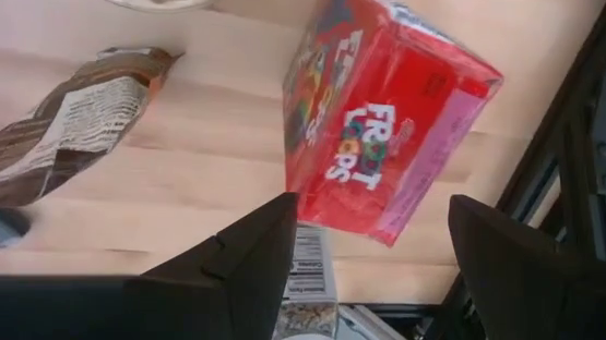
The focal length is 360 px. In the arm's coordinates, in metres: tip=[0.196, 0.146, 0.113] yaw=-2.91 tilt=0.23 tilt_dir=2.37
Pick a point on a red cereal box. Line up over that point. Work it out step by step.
Red cereal box: at (376, 126)
Where the gripper would land: (378, 195)
Offset right in the picture ≈ -0.002 m
Offset up in the picture ≈ 0.024 m
Picture right, in the arm's axes = (cos(yaw), sin(yaw)) = (cos(-2.91), sin(-2.91)) = (-0.973, -0.230)
Picture up, in the arm's axes = (-sin(yaw), cos(yaw)) = (0.230, -0.973)
Move = offset right · picture right + offset up · picture up = -0.002 · (-0.973, -0.230) + 0.024 · (0.230, -0.973) = (0.007, -0.023) m
Goal = tip + move = (0.196, 0.146) + (0.007, -0.023) = (0.203, 0.123) m
Length of the move = √(0.007² + (-0.023)²) = 0.024 m
Already lined up (within 0.02 m)? 0.024 ≥ 0.02, so no
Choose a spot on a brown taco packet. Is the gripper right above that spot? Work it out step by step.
Brown taco packet: at (75, 126)
Where the gripper would land: (378, 195)
Offset right in the picture ≈ -0.110 m
Offset up in the picture ≈ 0.008 m
Picture right, in the arm's axes = (cos(yaw), sin(yaw)) = (cos(-2.91), sin(-2.91)) = (-0.973, -0.230)
Picture up, in the arm's axes = (-sin(yaw), cos(yaw)) = (0.230, -0.973)
Move = offset right · picture right + offset up · picture up = -0.110 · (-0.973, -0.230) + 0.008 · (0.230, -0.973) = (0.109, 0.018) m
Goal = tip + move = (0.196, 0.146) + (0.109, 0.018) = (0.305, 0.164) m
Length of the move = √(0.109² + 0.018²) = 0.110 m
Lined up (within 0.02 m)? 0.110 ≥ 0.02, so no
